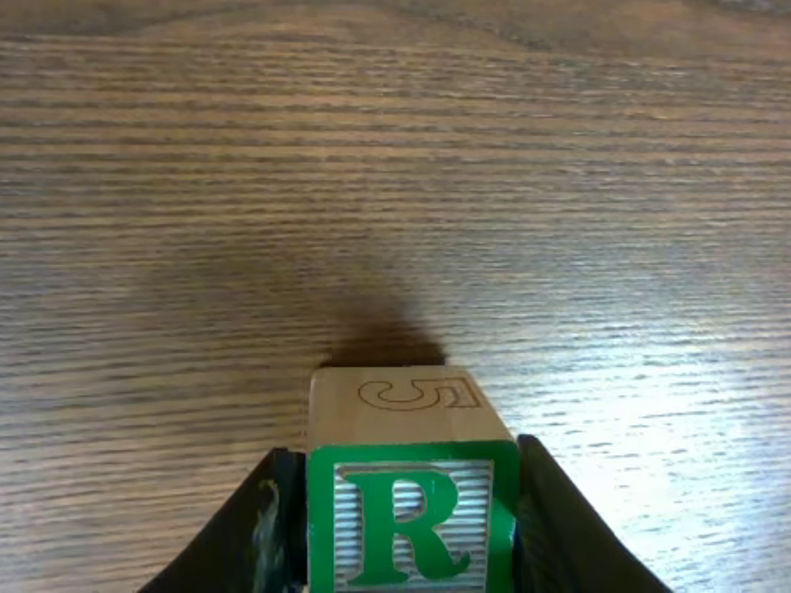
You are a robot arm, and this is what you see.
I want to know the distance between the gripper fingertips and the wooden block.

2.1 centimeters.

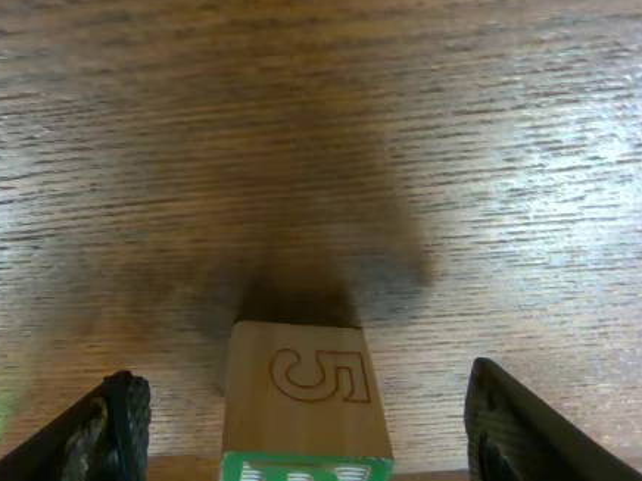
I want to know the distance between the gripper fingertips and the wooden block.

1.1 centimeters.

